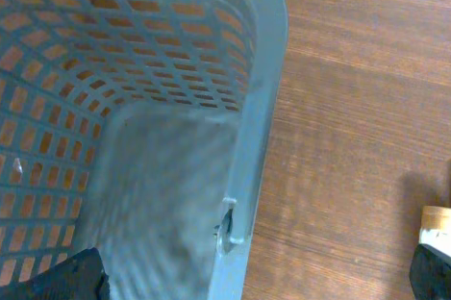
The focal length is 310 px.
> By how much should the gripper move forward to bring its tips level with the grey plastic shopping basket at <116, 71> (inches)? No need to be exact.
11 inches
> lateral offset of the grey plastic shopping basket at <116, 71> from the gripper fingers (inches)? No need to be exact.
6 inches to the left
